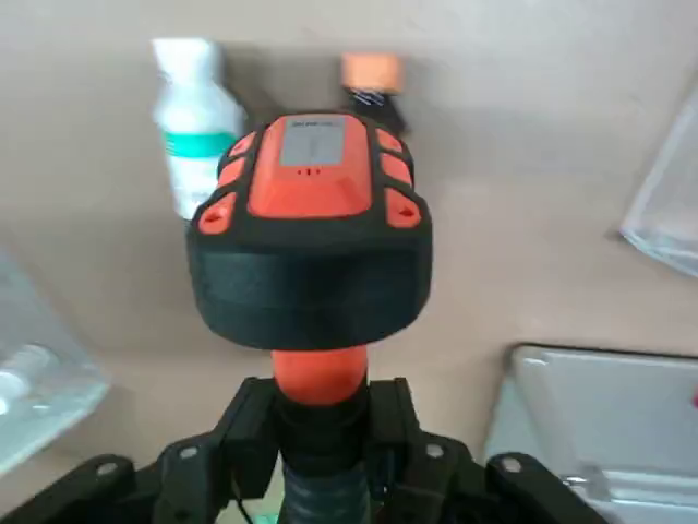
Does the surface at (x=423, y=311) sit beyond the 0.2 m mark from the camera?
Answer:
yes
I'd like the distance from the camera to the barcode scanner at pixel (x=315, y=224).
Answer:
0.090 m
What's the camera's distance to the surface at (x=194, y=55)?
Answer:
0.225 m
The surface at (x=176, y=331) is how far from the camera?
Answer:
0.353 m
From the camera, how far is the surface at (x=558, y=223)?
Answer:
0.276 m
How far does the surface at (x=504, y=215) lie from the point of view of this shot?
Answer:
0.277 m
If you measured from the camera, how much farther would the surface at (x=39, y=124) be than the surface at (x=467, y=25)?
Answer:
0.048 m
